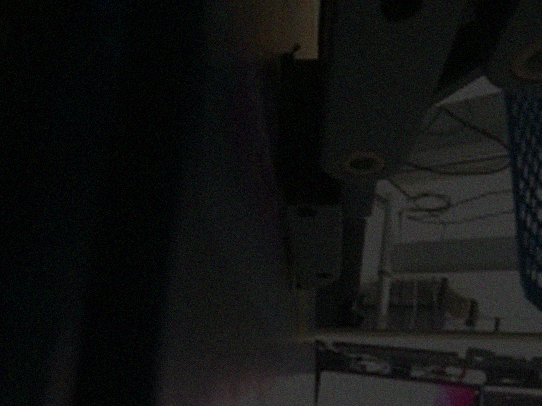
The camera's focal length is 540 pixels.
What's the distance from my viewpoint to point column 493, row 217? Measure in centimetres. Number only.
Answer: 241
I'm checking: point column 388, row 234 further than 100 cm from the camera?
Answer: Yes.
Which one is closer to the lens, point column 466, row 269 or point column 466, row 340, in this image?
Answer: point column 466, row 340
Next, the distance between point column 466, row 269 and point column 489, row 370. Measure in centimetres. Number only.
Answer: 39
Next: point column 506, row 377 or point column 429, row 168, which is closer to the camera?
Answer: point column 506, row 377
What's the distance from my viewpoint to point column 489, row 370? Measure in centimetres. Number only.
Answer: 184
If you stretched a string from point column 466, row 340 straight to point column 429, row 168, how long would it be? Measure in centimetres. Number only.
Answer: 81
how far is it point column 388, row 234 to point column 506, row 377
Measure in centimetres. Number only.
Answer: 76
